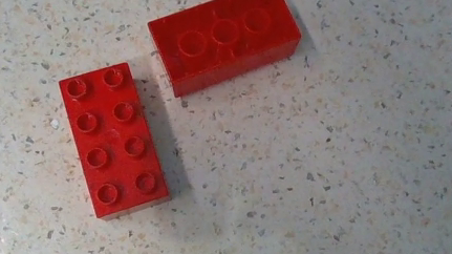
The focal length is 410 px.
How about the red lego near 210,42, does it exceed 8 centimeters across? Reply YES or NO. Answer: NO
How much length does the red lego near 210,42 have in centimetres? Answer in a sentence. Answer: In the real world, the longest dimension of the red lego near 210,42 is about 6.4 centimeters.
